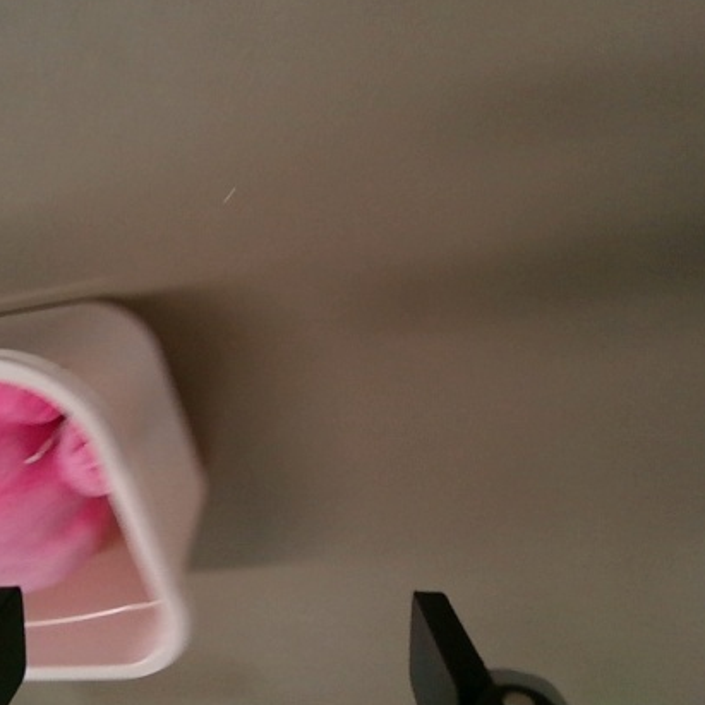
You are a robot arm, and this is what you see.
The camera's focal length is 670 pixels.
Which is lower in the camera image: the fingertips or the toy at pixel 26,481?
The fingertips are lower in the camera image.
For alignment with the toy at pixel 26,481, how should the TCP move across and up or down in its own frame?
The in-plane displacement from the gripper axis to the toy at pixel 26,481 amounts to 141 mm left and 44 mm down.
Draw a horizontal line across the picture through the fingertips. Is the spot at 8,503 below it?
No.
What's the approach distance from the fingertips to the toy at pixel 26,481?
The approach-axis offset between the TCP and the toy at pixel 26,481 is 256 mm.
